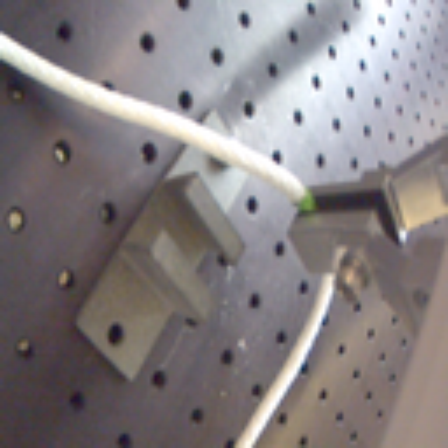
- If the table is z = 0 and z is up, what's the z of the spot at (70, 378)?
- About 0.000 m
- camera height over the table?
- About 0.136 m
